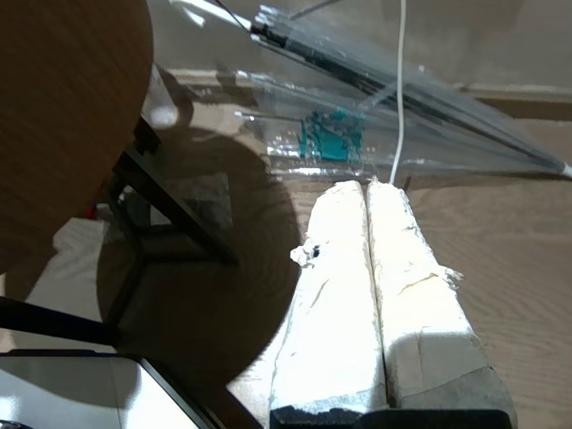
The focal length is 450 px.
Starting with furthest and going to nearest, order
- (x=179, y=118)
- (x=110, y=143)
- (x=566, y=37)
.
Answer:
(x=179, y=118) → (x=566, y=37) → (x=110, y=143)

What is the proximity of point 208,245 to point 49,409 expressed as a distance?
278 millimetres

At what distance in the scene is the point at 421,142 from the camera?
0.70 m

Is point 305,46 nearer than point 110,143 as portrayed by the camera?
No

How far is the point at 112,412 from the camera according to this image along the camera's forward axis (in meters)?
0.45

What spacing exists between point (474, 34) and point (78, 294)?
76.4 centimetres

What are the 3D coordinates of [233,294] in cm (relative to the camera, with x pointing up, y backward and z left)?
(-13.3, -75.0, 8.5)

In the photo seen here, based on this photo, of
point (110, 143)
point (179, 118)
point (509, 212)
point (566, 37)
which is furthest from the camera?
point (179, 118)

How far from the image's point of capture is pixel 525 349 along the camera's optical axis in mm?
672

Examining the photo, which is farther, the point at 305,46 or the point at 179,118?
the point at 179,118

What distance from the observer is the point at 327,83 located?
669mm

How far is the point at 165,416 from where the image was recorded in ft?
1.47

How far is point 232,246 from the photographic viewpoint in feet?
2.54

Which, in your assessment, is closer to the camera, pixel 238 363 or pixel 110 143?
pixel 110 143

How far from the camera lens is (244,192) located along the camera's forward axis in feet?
2.65

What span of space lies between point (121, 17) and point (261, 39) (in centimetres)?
37.1

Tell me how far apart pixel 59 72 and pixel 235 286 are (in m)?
0.53

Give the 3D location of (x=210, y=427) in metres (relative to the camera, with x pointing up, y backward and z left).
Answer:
(-0.220, -0.462, 0.077)

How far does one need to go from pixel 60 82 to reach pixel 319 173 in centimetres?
51.9

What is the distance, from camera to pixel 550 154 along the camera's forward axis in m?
0.70

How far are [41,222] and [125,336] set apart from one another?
497 mm

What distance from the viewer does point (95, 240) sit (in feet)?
2.69

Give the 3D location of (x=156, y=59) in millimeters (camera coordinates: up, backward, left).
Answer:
(273, -812, 227)
